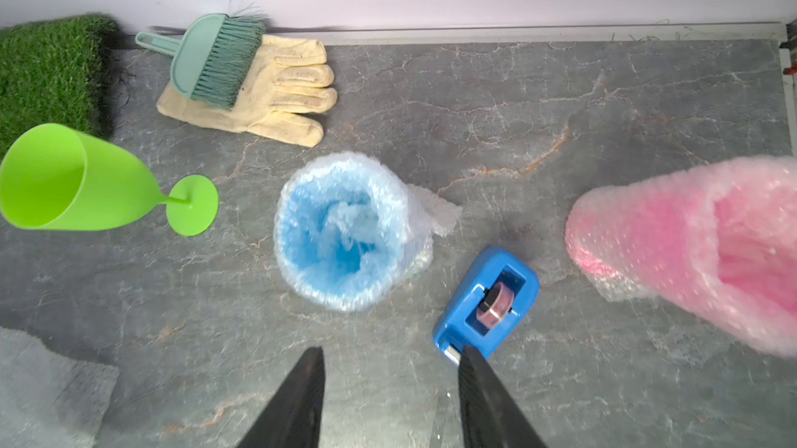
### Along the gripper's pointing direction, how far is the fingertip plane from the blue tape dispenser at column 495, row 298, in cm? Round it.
Approximately 16 centimetres.

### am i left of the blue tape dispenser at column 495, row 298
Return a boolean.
true

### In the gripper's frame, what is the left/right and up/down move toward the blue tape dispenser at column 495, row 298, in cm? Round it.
Right: 10 centimetres and down: 13 centimetres.

